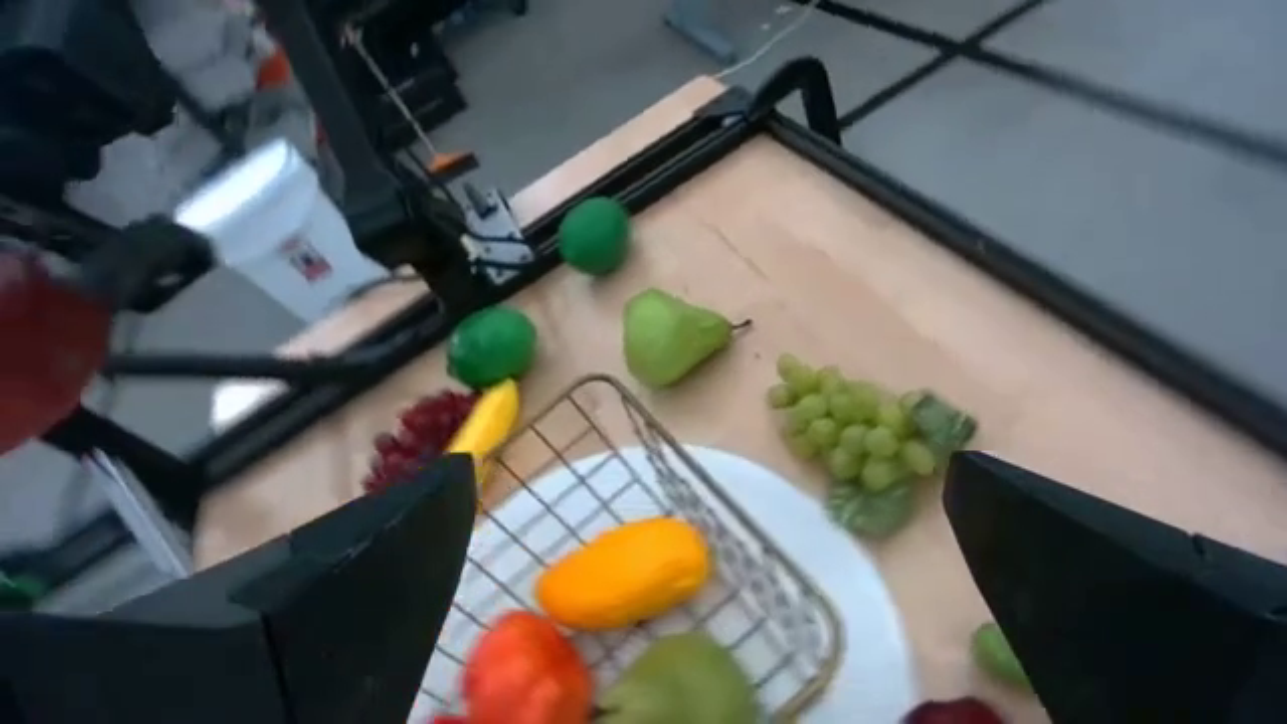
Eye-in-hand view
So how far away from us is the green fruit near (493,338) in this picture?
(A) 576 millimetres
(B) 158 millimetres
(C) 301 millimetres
(A) 576 millimetres
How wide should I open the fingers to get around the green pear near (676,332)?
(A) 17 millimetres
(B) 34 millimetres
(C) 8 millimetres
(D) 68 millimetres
(D) 68 millimetres
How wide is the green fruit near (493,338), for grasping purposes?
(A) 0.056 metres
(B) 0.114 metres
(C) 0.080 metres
(C) 0.080 metres
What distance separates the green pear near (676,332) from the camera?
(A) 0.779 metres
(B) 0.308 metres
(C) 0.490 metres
(C) 0.490 metres
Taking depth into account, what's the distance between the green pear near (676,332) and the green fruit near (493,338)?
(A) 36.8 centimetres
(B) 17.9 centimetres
(B) 17.9 centimetres
